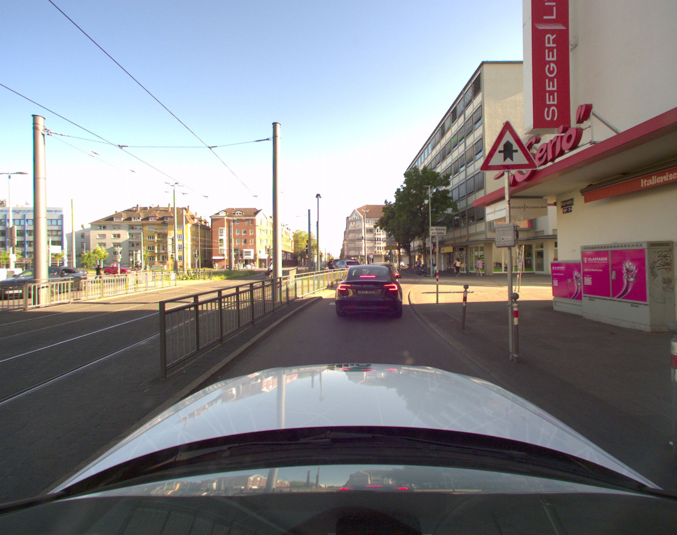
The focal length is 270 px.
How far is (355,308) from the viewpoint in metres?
6.97

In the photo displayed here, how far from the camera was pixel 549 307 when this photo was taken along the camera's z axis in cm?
792

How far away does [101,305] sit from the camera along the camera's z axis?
397 inches

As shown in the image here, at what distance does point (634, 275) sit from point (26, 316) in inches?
593

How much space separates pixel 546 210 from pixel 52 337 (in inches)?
488

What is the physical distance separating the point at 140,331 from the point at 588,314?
10.1 m

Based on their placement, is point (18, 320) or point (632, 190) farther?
point (18, 320)

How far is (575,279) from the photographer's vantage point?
6.77 metres

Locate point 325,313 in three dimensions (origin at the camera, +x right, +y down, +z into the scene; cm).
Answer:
(-35, 133, 797)

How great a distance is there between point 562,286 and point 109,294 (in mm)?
18303

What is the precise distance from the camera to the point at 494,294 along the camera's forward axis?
37.8 feet

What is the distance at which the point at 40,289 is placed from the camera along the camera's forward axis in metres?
9.41

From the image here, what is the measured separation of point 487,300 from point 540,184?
438 cm

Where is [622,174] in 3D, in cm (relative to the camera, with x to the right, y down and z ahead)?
(623, -200, 573)

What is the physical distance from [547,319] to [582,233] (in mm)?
2622

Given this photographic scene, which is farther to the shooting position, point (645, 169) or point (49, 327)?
point (49, 327)

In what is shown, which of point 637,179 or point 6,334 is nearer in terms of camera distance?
point 637,179

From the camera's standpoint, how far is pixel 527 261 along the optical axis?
26316 mm

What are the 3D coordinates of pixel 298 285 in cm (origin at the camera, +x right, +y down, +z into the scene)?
(-143, 65, 1007)

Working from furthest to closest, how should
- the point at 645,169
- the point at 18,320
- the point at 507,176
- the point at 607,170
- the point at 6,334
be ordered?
the point at 18,320 → the point at 6,334 → the point at 607,170 → the point at 645,169 → the point at 507,176

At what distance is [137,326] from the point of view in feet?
20.9

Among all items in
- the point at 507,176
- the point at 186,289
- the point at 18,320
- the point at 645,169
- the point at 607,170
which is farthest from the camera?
the point at 186,289

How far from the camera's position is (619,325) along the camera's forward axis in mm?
5583
